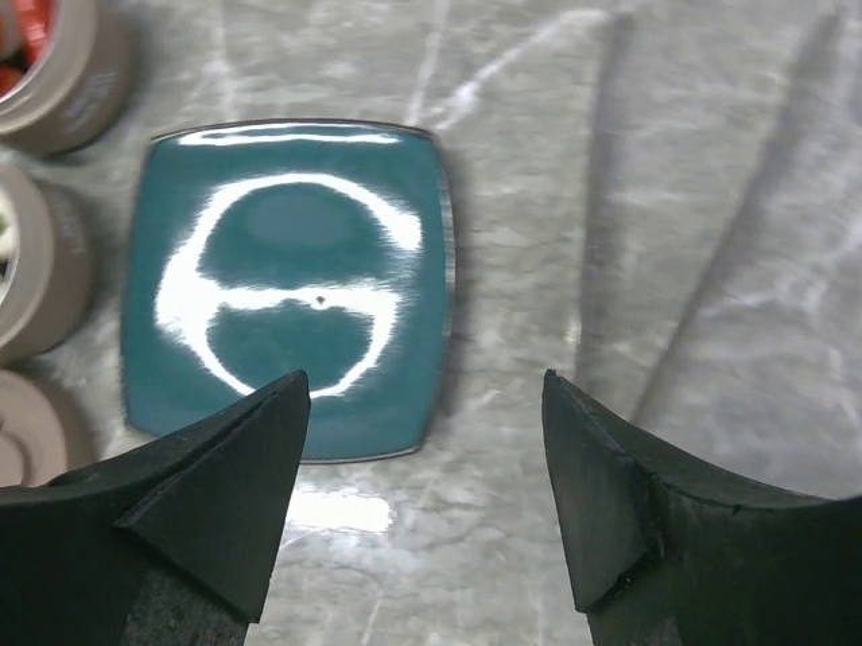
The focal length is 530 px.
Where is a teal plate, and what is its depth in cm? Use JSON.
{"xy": [291, 241], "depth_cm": 29.2}
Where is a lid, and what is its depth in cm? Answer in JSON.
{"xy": [43, 444], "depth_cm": 30.1}
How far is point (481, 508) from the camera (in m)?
0.283
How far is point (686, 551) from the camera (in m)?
0.061
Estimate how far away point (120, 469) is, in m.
0.080
